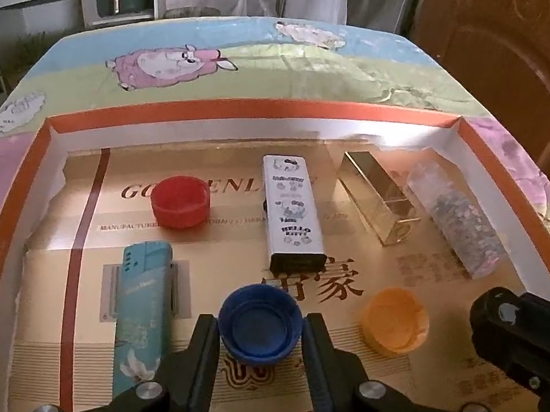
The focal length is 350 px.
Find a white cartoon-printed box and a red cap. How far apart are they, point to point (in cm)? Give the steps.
White cartoon-printed box: pixel (293, 212), depth ~ 16.6 cm
Red cap: pixel (179, 201), depth ~ 16.8 cm
Gap across the image ~ 5.6 cm
Depth gap = 16.8 - 16.6 = 0.2 cm
Straight-line distance = sqrt(gap across the image**2 + depth gap**2) = sqrt(5.6**2 + 0.2**2) = 5.6 cm
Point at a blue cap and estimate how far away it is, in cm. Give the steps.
Position in the image: (260, 328)
Opposite edges: (260, 283), (260, 366)
Size in pixels = 366 - 283 = 83 px
Real size ~ 3.0 cm
Depth = focal length * real size / size in pixels = 350 * 3.0 / 83 = 12.7 cm
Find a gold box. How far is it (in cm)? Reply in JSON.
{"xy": [376, 196], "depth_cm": 17.6}
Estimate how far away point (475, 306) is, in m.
0.13
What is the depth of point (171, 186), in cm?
17.3
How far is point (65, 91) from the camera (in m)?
0.27
